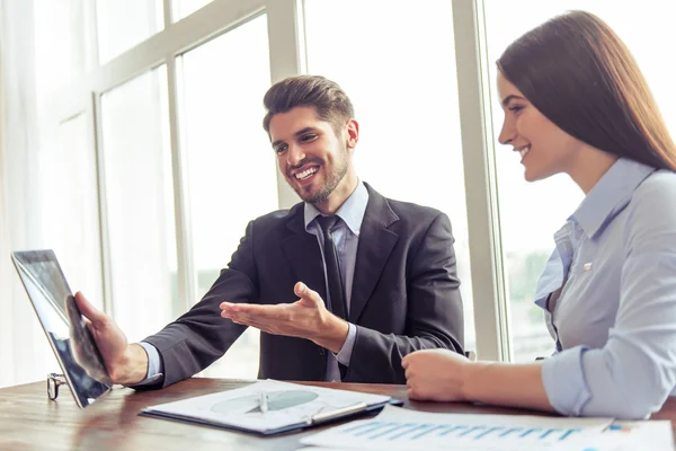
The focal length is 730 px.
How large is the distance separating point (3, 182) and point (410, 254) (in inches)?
120

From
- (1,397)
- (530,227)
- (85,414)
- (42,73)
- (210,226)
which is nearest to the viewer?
(85,414)

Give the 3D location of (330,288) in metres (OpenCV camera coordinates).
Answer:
(-0.02, 0.16, 1.87)

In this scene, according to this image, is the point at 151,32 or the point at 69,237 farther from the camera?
the point at 69,237

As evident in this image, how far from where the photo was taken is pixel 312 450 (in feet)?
2.79

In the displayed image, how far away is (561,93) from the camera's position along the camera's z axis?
115 centimetres

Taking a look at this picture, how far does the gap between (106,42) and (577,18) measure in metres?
3.22

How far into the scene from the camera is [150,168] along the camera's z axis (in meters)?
3.43

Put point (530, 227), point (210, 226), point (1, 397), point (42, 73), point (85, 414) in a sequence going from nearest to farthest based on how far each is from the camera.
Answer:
1. point (85, 414)
2. point (1, 397)
3. point (530, 227)
4. point (210, 226)
5. point (42, 73)

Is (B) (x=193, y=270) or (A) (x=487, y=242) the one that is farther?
(B) (x=193, y=270)

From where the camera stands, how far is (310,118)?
2029mm

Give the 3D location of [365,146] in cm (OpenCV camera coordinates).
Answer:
(9, -26, 236)

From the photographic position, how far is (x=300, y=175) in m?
2.00

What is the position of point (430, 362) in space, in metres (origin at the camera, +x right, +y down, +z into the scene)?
(0.14, 0.21, 1.11)

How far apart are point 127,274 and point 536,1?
2567mm

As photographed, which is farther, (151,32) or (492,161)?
(151,32)

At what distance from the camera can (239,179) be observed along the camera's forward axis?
292cm

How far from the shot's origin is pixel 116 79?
363 cm

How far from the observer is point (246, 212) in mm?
2896

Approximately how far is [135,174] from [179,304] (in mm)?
803

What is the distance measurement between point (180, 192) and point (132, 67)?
77 centimetres

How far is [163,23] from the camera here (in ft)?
10.6

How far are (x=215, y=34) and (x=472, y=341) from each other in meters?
1.63
